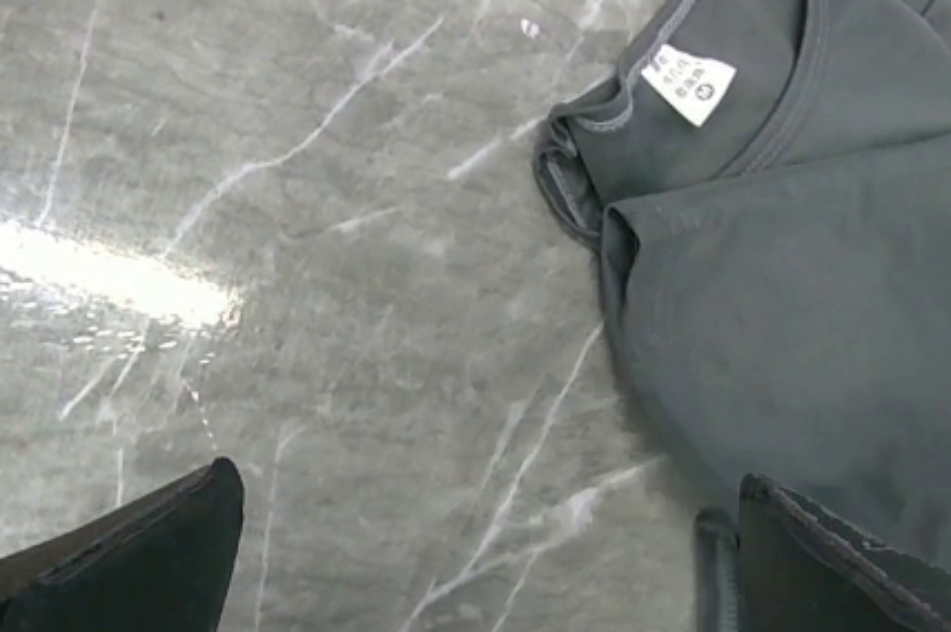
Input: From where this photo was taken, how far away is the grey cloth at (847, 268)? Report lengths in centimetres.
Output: 35.2 centimetres
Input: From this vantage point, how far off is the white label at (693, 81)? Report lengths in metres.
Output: 0.335 metres
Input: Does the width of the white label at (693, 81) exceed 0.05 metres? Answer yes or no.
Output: no
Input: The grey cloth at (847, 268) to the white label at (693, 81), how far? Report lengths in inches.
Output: 3.8 inches
